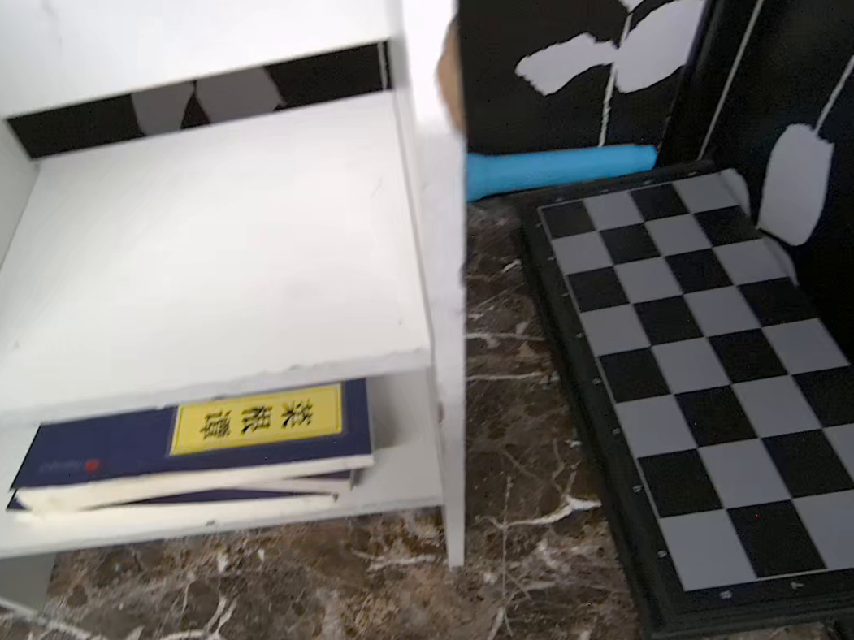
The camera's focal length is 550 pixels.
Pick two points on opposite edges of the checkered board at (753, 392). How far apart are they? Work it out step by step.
True size ≈ 34.3 cm
Edges: (685, 175), (825, 617)
Apparent size = √((825 - 685)² + (617 - 175)²) = 464 px
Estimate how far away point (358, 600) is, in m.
0.381
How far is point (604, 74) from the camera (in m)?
0.521
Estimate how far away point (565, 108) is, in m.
0.545
